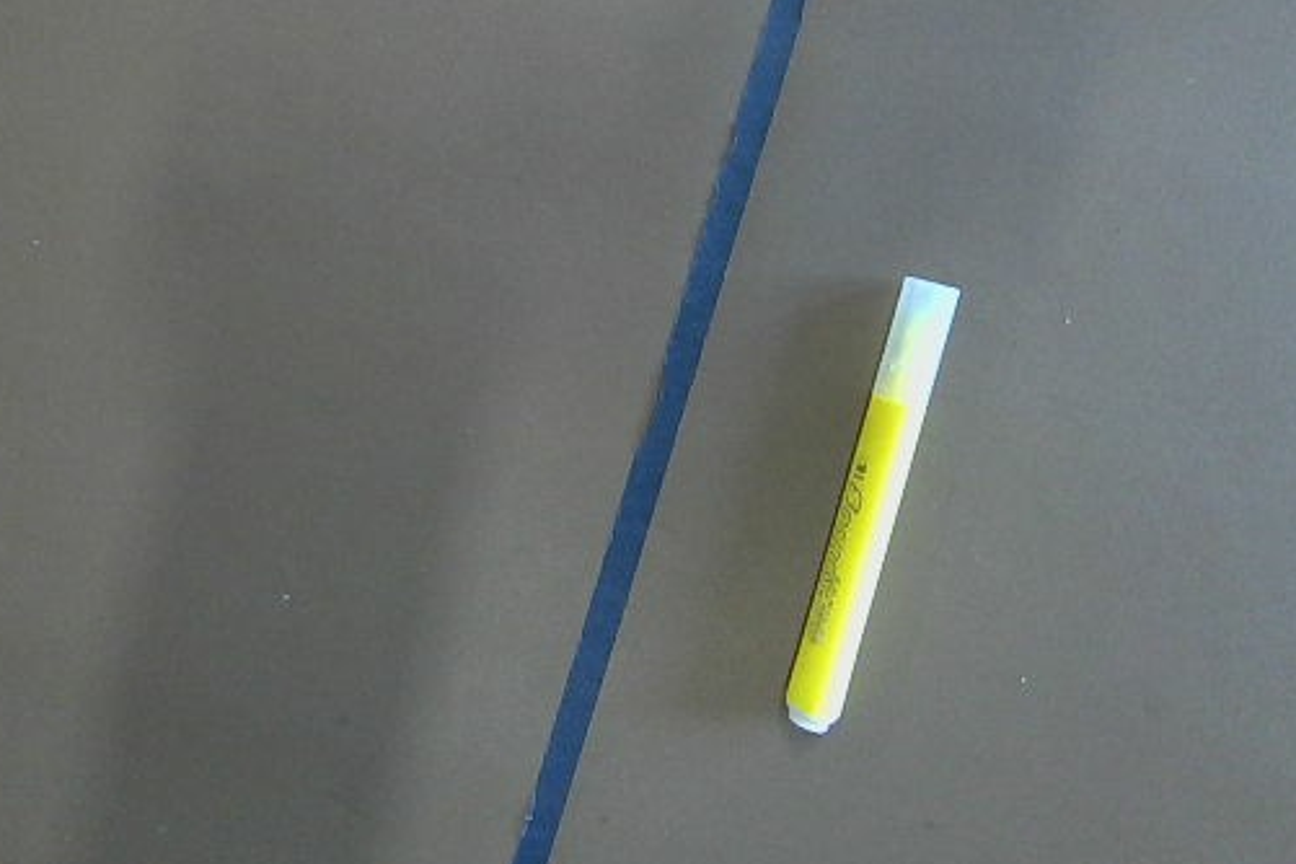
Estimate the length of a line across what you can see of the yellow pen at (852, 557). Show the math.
Physical size ≈ 13.2 cm
Endpoints: (804, 730), (930, 282)
Size in pixels = sqrt((930 - 804)^2 + (730 - 282)^2) = 465 px
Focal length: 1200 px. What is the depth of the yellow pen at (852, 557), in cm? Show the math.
Distance = focal length * physical size / size in pixels = 1200 * 13.2 / 465 = 34.1 cm
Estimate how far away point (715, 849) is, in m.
0.353
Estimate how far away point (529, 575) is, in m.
0.355
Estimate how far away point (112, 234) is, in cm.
36.1
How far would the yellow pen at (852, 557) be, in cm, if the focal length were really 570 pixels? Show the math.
Distance = focal length * physical size / size in pixels = 570 * 13.2 / 465 = 16.2 cm
